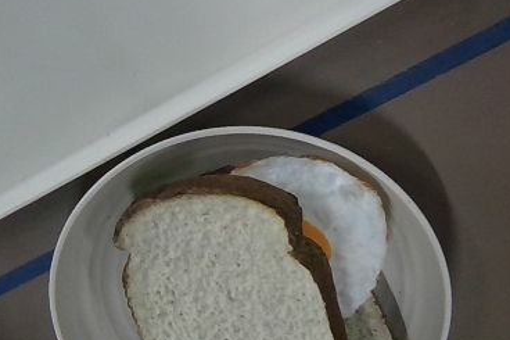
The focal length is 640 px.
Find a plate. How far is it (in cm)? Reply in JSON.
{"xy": [89, 308], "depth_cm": 33.9}
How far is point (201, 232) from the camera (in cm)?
28.9
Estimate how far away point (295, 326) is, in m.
0.296
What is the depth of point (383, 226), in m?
0.302
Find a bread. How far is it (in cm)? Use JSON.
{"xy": [225, 281], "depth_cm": 29.7}
